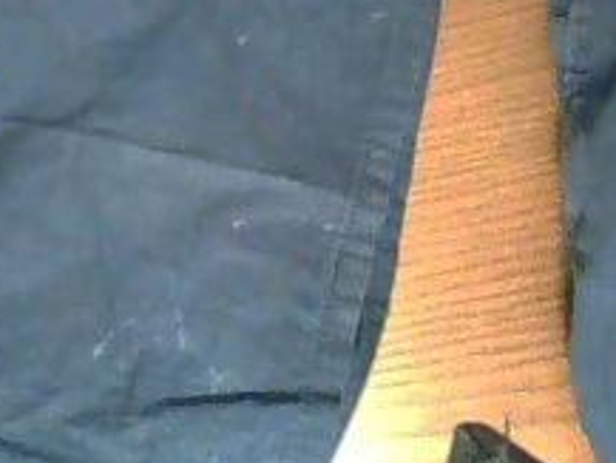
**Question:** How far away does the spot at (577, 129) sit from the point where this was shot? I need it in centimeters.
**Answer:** Around 33.5 centimeters.

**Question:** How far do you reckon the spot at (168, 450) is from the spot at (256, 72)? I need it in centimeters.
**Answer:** About 14.4 centimeters apart.

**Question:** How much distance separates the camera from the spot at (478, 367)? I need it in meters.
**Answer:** About 0.356 meters from the camera.

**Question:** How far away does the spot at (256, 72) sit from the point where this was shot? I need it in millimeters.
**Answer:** Roughly 338 millimeters.

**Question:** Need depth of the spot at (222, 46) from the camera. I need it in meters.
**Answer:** Looks like 0.337 meters.

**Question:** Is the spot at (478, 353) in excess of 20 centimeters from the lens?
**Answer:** Yes.

